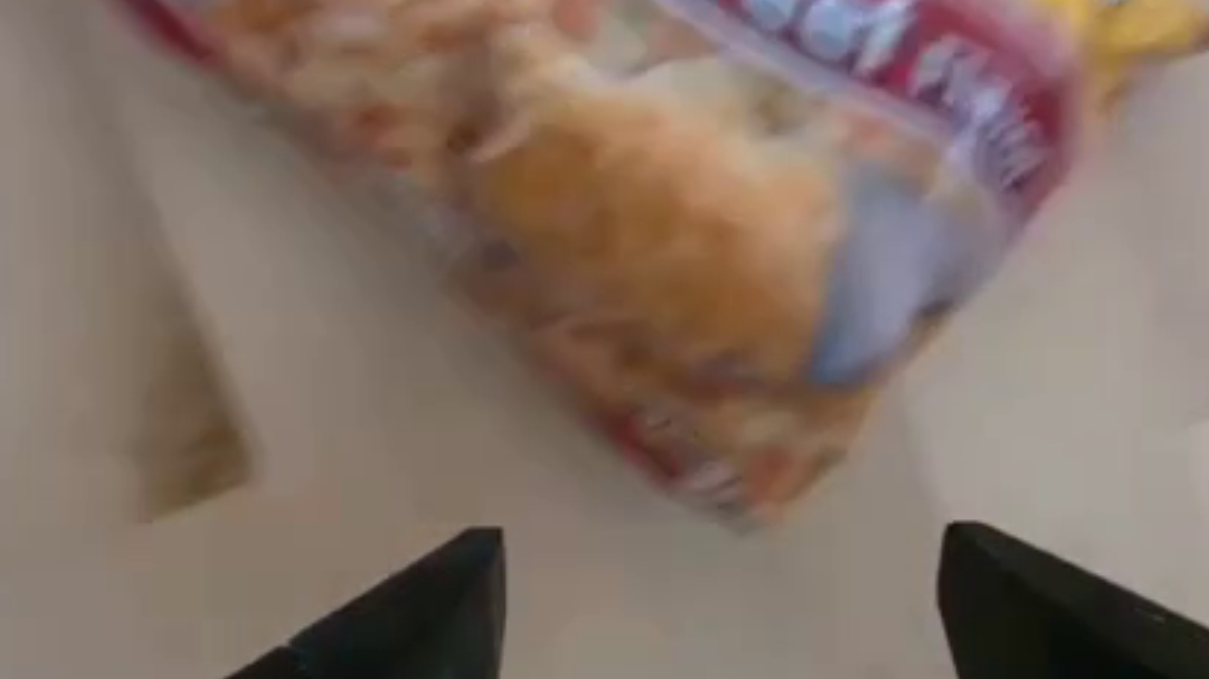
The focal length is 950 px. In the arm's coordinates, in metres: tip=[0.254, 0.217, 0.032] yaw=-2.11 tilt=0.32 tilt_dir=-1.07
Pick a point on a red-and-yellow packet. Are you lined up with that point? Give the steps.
Red-and-yellow packet: at (654, 130)
Going straight down, the gripper lands at: (653, 495)
Error right in the picture: about -0.009 m
Error up in the picture: about 0.047 m
Picture right, in the arm's axes = (cos(yaw), sin(yaw)) = (cos(-2.11), sin(-2.11)) = (-0.513, -0.858)
Picture up, in the arm's axes = (-sin(yaw), cos(yaw)) = (0.858, -0.513)
Move = error right * picture right + error up * picture up = -0.009 * (-0.513, -0.858) + 0.047 * (0.858, -0.513) = (0.045, -0.016) m
New position = tip + move = (0.254, 0.217) + (0.045, -0.016) = (0.299, 0.201) m
Distance to move = sqrt(0.045^2 + (-0.016)^2) = 0.048 m
Lined up (within 0.02 m)? 0.048 >= 0.02, so no
